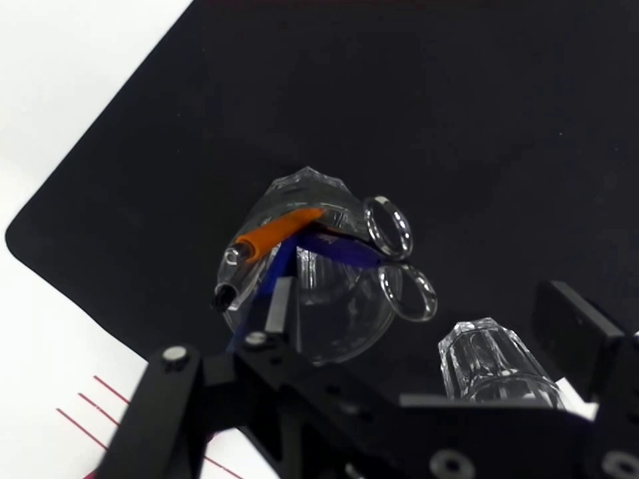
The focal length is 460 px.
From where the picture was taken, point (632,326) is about 33.5 cm away.
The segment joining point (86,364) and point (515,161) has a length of 35.3 cm.
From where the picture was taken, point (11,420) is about 39.1 cm away.
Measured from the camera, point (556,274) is 32.1 cm away.
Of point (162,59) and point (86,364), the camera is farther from point (86,364).
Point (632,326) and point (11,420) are 50.4 cm apart.
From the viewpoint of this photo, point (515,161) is 29.0 cm away.
